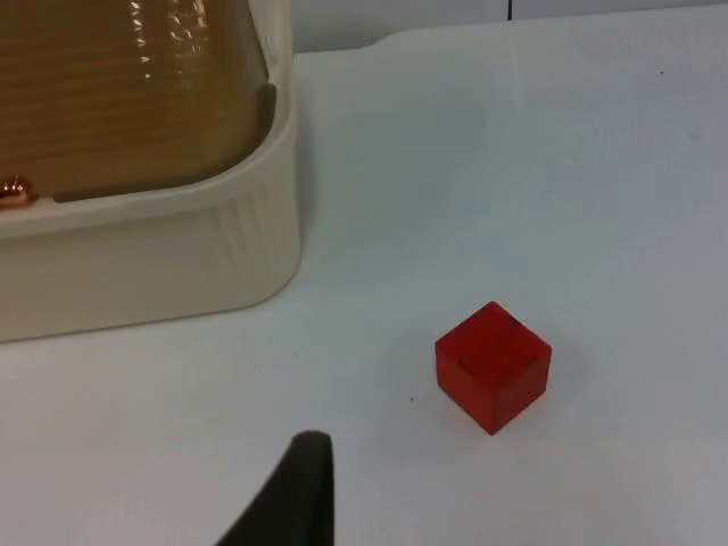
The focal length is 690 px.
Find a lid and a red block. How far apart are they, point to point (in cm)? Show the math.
Lid: pixel (113, 90), depth ≈ 38.3 cm
Red block: pixel (493, 365), depth ≈ 40.0 cm
Gap across the image ≈ 26.2 cm
Depth gap = 40.0 − 38.3 = 1.7 cm
Distance = √(gap across the image² + depth gap²) = √(26.2² + 1.7²) = 26.3 cm
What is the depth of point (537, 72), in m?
0.657
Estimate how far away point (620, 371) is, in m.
0.443
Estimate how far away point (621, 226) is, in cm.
52.1
